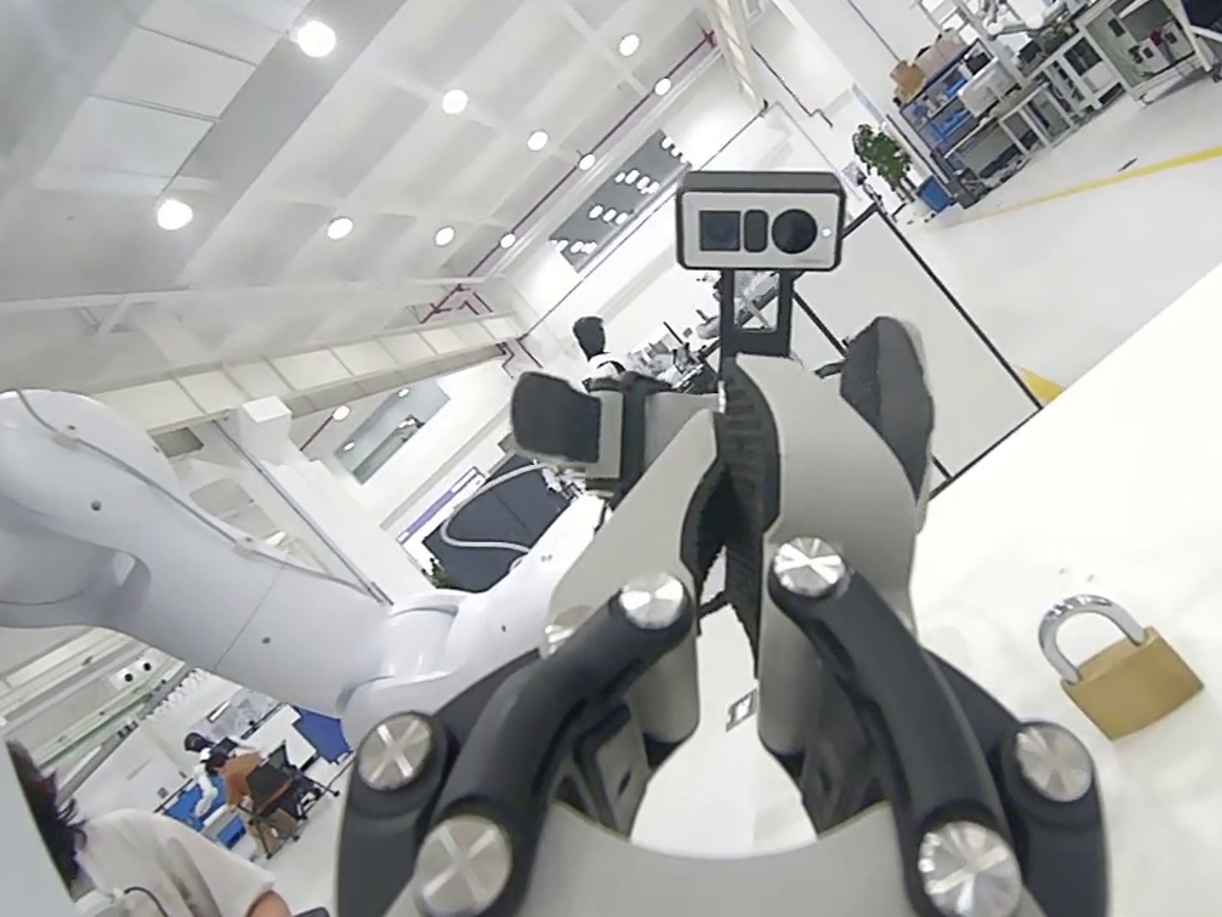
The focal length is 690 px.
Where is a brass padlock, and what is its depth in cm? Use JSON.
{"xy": [1123, 688], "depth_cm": 27.6}
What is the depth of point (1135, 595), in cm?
34.3
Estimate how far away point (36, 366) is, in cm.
378.5
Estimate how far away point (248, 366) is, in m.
5.300
